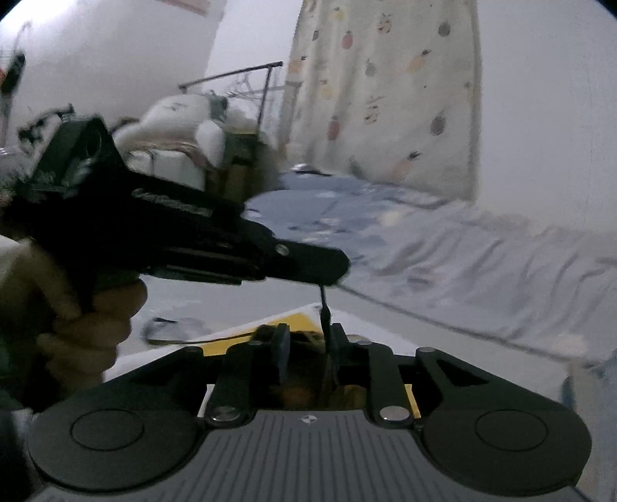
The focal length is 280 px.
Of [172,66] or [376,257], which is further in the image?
[172,66]

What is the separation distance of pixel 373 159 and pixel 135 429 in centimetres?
145.3

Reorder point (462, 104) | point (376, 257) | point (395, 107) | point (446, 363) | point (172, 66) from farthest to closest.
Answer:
1. point (172, 66)
2. point (395, 107)
3. point (462, 104)
4. point (376, 257)
5. point (446, 363)

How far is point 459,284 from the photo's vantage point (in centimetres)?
68.4

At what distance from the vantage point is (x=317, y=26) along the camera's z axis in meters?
1.376

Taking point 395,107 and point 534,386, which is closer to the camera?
point 534,386

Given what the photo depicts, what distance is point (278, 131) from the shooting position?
1.629 metres

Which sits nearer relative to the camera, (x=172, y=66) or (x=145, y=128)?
(x=145, y=128)

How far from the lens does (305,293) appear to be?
598mm

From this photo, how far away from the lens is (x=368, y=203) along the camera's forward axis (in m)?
1.024

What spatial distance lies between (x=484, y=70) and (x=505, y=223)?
77.2cm

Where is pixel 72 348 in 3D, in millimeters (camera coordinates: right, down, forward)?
(-123, 45, 107)

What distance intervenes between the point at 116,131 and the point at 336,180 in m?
1.294

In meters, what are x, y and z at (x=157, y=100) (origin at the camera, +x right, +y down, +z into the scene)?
(-1.171, -1.249, 1.757)

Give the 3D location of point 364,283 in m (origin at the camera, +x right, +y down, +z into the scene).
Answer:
(0.135, 0.053, 0.680)

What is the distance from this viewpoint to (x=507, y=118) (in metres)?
0.950

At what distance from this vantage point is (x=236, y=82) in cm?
150.6

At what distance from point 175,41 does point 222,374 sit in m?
2.609

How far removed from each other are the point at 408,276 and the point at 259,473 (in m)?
0.753

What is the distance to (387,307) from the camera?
595mm

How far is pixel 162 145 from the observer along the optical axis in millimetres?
1239

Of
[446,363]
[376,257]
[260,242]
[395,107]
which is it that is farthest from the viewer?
[395,107]

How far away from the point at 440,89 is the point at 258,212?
105.8 centimetres
